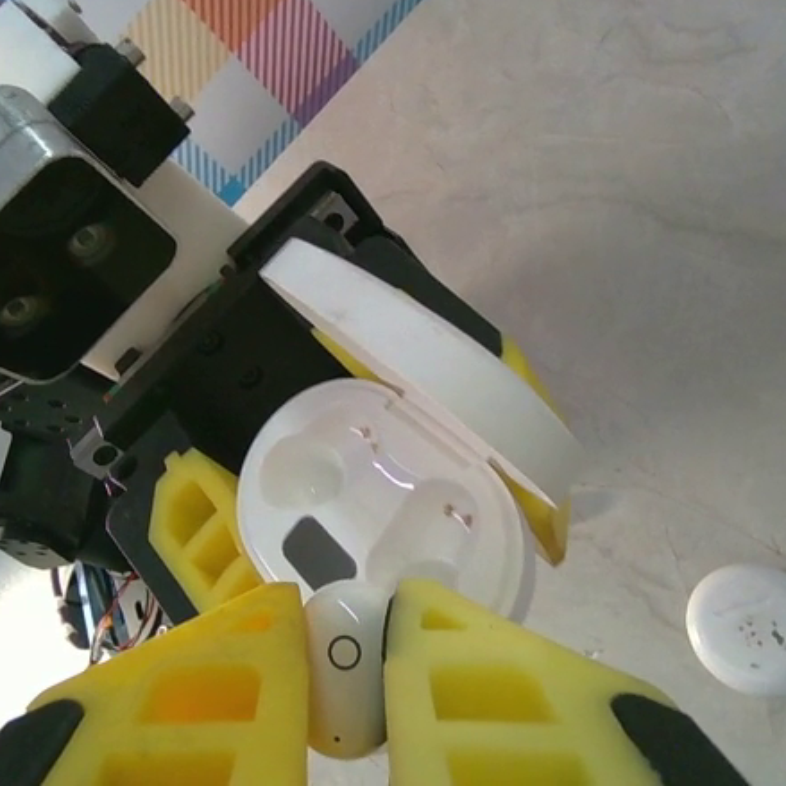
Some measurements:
Sweeping the bud farther from the white puck: fingers go on which side of the bud, left or right, in the camera view?
a. right
b. left
a. right
During a left-to-right gripper sweep in the camera's view, is the white puck reached after or before the gripper's present spot?
a. after
b. before
a. after
Suppose a radar at the camera lens pinged once. Would the echo off the white puck arrive before the echo off the bud?
a. no
b. yes
a. no
If the two objects were actually the same size, which would look bigger in the image, the bud or the white puck?
a. the white puck
b. the bud
b. the bud
